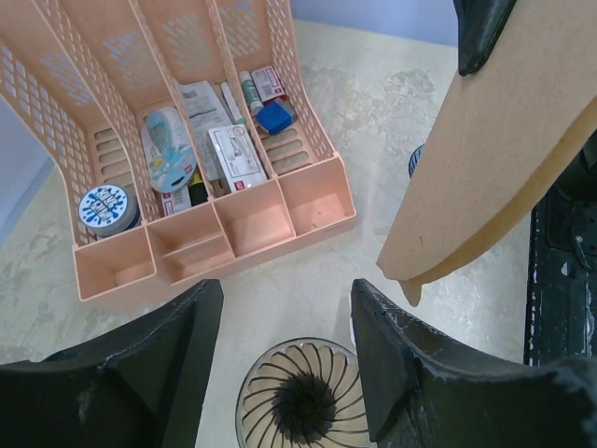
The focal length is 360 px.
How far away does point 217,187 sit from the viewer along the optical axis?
523 millimetres

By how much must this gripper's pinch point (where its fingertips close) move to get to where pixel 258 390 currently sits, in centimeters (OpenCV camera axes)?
(-2.7, 10.6, 14.1)

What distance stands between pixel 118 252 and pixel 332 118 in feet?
1.207

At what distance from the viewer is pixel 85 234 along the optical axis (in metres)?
0.433

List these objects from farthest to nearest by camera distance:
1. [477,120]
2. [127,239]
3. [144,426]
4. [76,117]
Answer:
[76,117], [127,239], [477,120], [144,426]

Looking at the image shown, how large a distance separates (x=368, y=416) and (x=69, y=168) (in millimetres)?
497

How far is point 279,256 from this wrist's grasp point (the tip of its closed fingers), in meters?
0.336

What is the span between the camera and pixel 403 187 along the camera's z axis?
0.525 m

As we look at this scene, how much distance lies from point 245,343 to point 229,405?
0.232 ft

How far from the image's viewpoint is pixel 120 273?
477mm

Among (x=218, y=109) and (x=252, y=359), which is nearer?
(x=252, y=359)

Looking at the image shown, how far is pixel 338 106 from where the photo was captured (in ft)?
1.930

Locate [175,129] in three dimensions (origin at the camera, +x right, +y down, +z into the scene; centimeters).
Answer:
(-19.0, -14.6, 53.9)

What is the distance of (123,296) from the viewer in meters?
0.407

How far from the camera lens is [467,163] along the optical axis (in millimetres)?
106

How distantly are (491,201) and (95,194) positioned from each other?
470 mm

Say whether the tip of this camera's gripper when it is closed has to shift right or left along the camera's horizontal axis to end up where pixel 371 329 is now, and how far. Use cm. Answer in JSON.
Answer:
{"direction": "right", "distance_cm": 2.8}

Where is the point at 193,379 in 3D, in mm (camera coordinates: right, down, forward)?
(-34, 47, 110)

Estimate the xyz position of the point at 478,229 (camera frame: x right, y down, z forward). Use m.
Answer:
(0.043, 0.000, 0.089)

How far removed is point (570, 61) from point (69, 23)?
0.514 meters

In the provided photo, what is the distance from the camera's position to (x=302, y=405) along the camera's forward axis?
1.083 ft

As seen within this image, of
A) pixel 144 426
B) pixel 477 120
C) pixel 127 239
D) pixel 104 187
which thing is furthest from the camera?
pixel 104 187

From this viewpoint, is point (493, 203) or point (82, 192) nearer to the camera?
point (493, 203)

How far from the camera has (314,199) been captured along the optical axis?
514 mm

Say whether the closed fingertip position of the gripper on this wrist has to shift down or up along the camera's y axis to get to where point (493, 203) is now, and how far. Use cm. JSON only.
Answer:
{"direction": "up", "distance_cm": 3.0}

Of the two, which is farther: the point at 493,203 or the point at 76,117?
the point at 76,117

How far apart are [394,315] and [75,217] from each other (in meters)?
0.443
